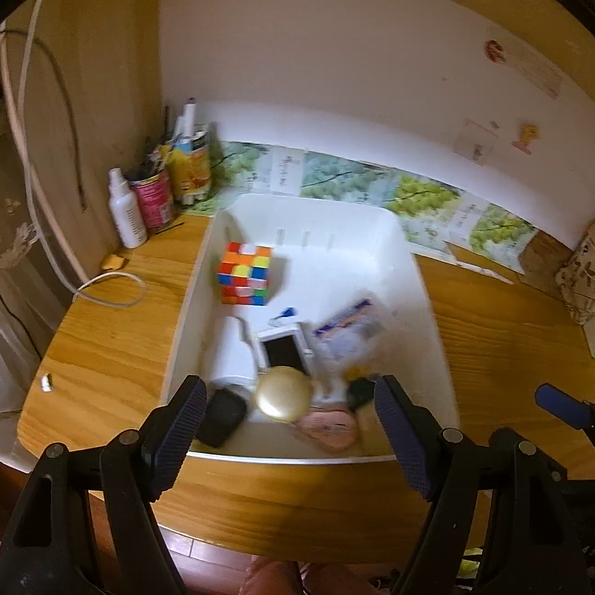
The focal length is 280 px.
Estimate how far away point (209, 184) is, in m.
0.474
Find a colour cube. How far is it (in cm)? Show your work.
Position in the image: (245, 263)
Opposite edges: (240, 304), (246, 244)
Apparent size = √((246 − 240)² + (304 − 244)²) = 60 px
Physical size ≈ 7.5 cm
Distance from the camera = focal length × physical size ÷ apparent size = 280 × 7.5 ÷ 60 = 35.0 cm
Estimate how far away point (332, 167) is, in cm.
45.7
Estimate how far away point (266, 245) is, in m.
0.422
